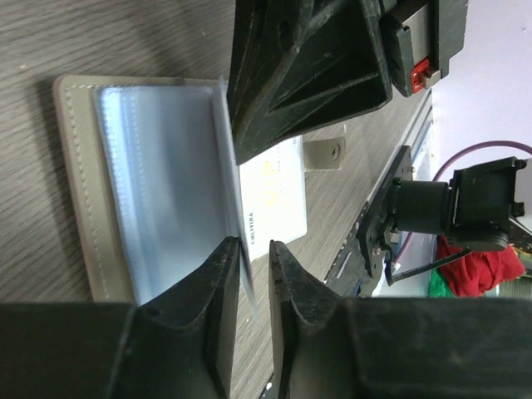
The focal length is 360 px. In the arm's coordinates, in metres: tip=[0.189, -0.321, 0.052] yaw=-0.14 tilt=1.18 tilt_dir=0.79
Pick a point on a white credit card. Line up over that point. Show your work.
White credit card: at (272, 174)
Going straight down, the gripper lands at: (201, 239)
Offset right in the picture: about 0.051 m
Offset up in the picture: about 0.030 m
Picture right, in the arm's axes = (cos(yaw), sin(yaw)) = (cos(-0.14), sin(-0.14)) = (0.990, -0.140)
Picture up, in the arm's axes = (-sin(yaw), cos(yaw)) = (0.140, 0.990)
Move = offset right * picture right + offset up * picture up = 0.051 * (0.990, -0.140) + 0.030 * (0.140, 0.990) = (0.055, 0.023) m
Goal = tip + move = (0.189, -0.321) + (0.055, 0.023) = (0.244, -0.298) m
Length of the move = sqrt(0.055^2 + 0.023^2) = 0.060 m
Lined up before moving (within 0.02 m)? 0.060 >= 0.02, so no
